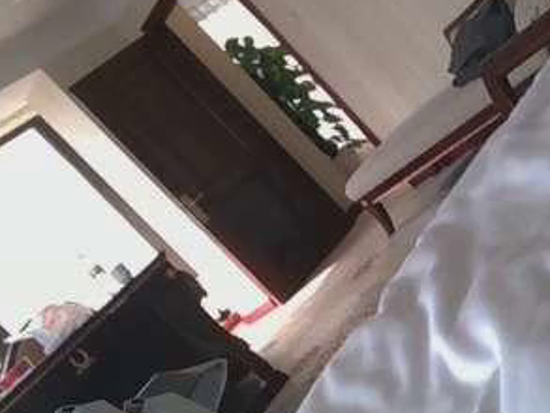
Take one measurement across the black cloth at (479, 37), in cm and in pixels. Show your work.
True size ≈ 40.8 cm
Edges: (451, 72), (508, 4)
Apparent size = √((508 - 451)² + (72 - 4)²) = 89 px
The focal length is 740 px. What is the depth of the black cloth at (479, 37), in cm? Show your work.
Distance = focal length · true size / apparent size = 740 · 40.8 / 89 = 339.2 cm
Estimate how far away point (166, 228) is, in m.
4.98
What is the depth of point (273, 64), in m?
5.22
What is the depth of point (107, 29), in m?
4.93
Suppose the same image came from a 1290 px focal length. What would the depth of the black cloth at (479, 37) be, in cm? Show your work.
Distance = focal length · true size / apparent size = 1290 · 40.8 / 89 = 591.4 cm
